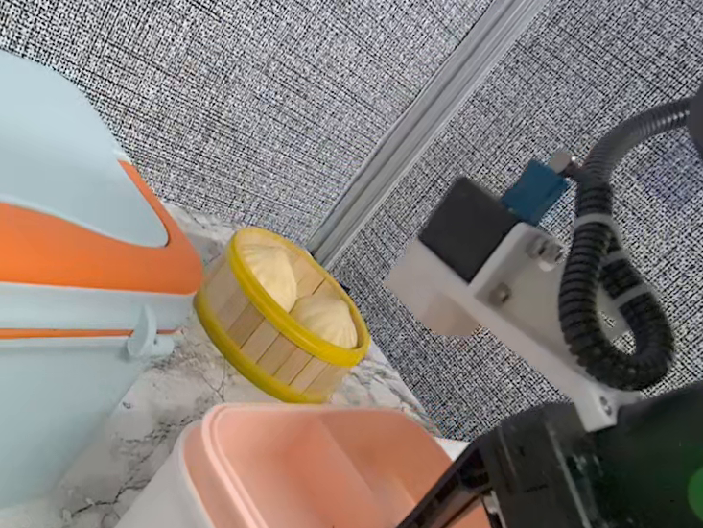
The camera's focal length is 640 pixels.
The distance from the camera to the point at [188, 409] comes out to 44.8cm.
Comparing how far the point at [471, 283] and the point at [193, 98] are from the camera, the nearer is the point at [471, 283].
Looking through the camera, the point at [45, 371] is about 22.5cm away.
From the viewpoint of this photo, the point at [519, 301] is 21.3cm away.
